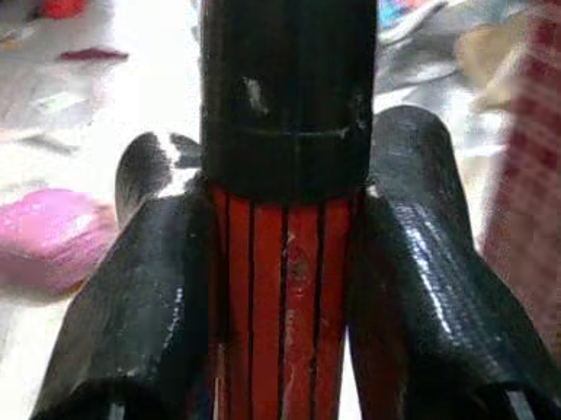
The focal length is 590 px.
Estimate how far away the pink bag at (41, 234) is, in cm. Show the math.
True size ≈ 22.0 cm
Endpoints: (14, 283), (66, 191)
Size in the image = sqrt((66 - 14)^2 + (283 - 191)^2) = 106 px
Distance = focal length * true size / size in the image = 590 * 22.0 / 106 = 122.5 cm
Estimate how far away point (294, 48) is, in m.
0.069
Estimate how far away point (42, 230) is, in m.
1.189
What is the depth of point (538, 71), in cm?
72.2
